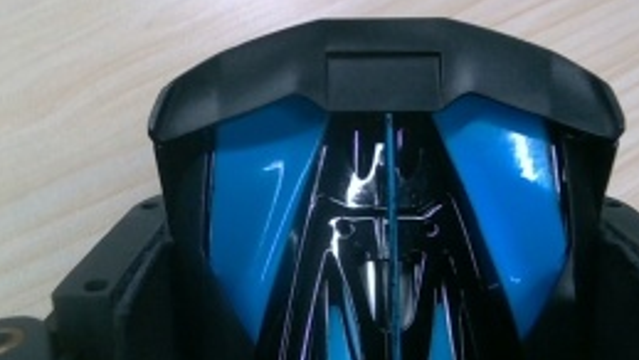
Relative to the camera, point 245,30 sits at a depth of 8 inches.
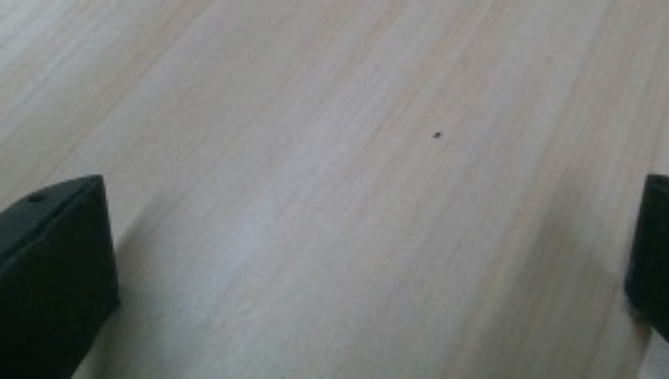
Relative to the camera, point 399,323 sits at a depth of 4 inches.
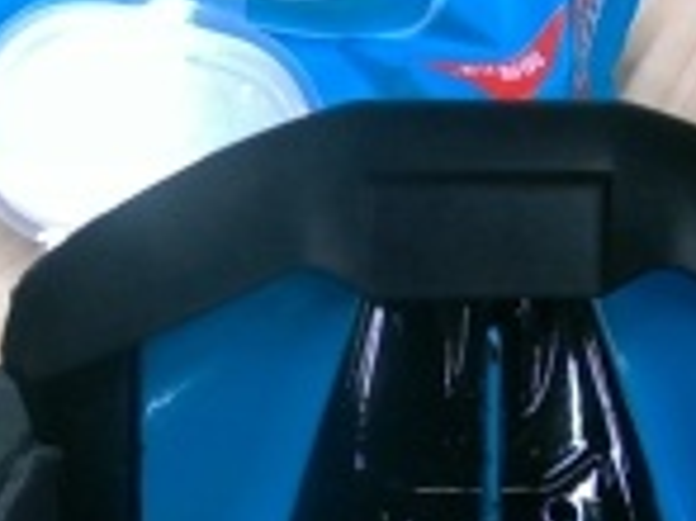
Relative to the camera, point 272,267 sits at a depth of 3 inches.
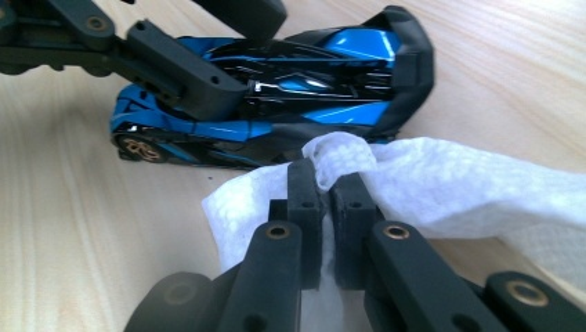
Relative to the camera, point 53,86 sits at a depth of 8 inches.
